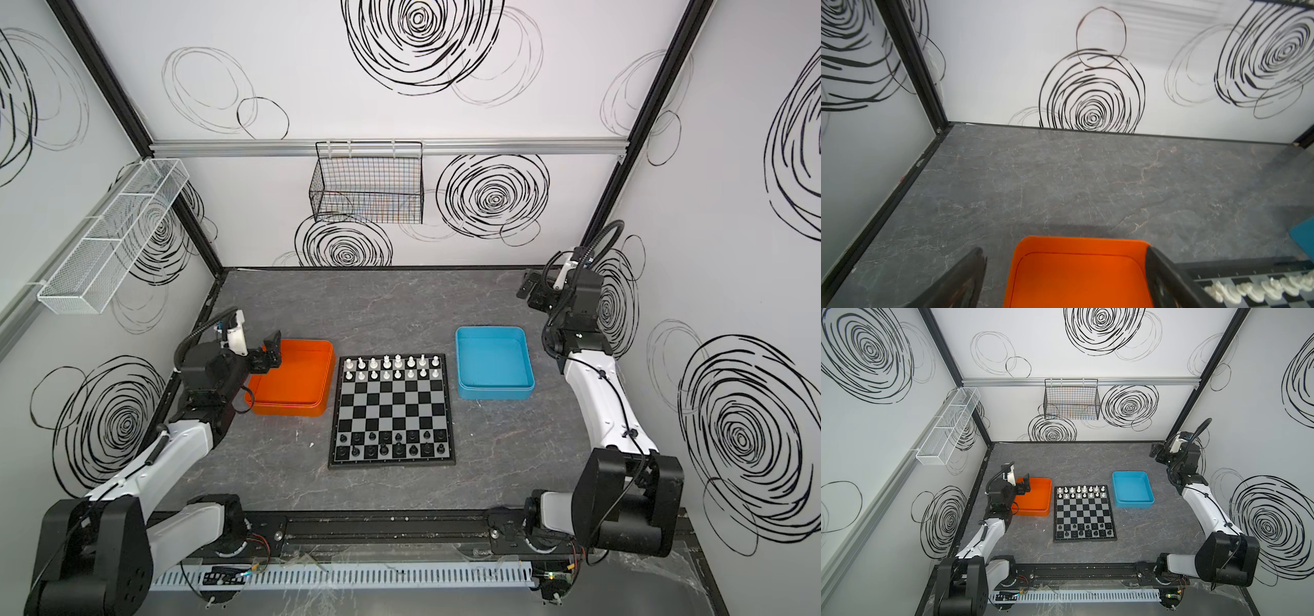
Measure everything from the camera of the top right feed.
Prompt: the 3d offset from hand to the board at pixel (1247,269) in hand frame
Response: Move 27.7 cm right, 17.0 cm down and 9.6 cm forward.

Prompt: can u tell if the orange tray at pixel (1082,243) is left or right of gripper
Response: For the orange tray at pixel (1082,243), it's right.

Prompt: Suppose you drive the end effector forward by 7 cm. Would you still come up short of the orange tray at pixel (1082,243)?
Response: yes

